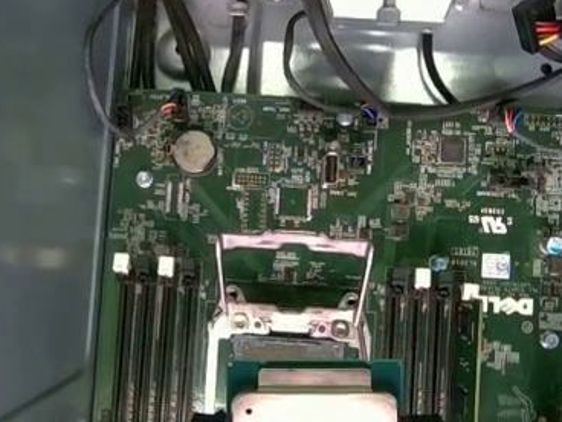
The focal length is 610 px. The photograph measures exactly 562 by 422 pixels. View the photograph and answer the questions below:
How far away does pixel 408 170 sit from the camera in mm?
288

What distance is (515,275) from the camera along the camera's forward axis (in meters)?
0.284

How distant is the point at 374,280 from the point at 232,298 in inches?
2.65

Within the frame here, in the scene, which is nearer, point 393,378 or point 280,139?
point 393,378

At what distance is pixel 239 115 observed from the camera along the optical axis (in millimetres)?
291

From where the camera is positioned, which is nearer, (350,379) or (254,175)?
(350,379)

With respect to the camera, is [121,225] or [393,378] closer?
[393,378]

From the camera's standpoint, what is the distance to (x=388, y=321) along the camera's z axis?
27.9 centimetres

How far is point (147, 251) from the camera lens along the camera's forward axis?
0.288 metres

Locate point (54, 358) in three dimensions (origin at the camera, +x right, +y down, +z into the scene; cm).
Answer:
(-9.1, 5.9, 24.1)

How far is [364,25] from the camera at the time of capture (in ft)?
0.709

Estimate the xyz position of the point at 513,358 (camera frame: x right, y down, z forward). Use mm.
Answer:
(108, 68, 282)

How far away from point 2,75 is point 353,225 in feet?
0.554

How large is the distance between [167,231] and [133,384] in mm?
73

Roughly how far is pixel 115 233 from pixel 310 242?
94 mm

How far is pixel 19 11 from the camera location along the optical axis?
0.594 feet

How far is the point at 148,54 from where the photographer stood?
1.010 ft

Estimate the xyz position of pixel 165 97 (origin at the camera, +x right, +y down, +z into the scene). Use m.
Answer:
(-0.056, -0.055, 0.293)

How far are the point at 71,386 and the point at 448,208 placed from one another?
188mm

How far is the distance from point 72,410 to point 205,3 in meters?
0.207

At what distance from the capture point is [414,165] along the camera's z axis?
0.288 metres
